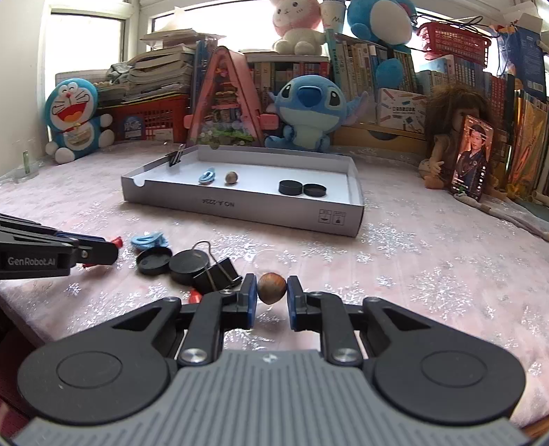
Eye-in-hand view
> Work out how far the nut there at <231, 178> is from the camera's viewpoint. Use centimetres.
37.1 centimetres
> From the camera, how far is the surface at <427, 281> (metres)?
0.196 metres
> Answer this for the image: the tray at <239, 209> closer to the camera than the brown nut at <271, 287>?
No
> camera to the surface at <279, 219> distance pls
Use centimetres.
27.0 centimetres
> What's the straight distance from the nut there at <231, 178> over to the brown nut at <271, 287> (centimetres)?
26.6 centimetres
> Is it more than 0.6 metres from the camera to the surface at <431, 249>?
No
